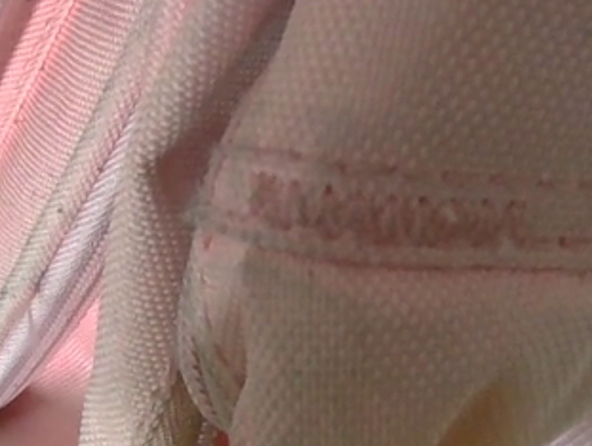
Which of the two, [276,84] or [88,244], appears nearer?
[276,84]

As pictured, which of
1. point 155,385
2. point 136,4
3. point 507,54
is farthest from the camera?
point 136,4

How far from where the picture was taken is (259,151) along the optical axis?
0.061 metres

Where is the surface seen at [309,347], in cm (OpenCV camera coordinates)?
(0.1, 1.0, 6.1)

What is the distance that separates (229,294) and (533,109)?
29mm

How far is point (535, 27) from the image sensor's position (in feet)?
0.184

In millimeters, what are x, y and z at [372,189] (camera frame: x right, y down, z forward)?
(6, -3, 59)

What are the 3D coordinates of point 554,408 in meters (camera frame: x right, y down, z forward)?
(0.023, 0.017, 0.067)

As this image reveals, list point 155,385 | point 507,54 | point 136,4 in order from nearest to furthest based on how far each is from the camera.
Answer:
point 507,54 < point 155,385 < point 136,4

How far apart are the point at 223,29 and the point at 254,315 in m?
0.027

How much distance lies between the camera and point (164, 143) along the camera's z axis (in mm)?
74

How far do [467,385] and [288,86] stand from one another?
0.093 feet

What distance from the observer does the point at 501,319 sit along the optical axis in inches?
2.42

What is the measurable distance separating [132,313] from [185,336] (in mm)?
11

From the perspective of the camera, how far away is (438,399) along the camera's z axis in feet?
0.201

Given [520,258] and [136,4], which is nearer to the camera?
[520,258]

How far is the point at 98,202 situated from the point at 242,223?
73mm

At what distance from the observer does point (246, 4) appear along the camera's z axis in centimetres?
6.9

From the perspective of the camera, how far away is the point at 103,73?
0.124 m

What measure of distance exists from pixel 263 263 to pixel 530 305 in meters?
0.022

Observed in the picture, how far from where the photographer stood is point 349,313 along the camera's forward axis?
6.0cm

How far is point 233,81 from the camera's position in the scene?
0.072m

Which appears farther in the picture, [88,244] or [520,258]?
[88,244]
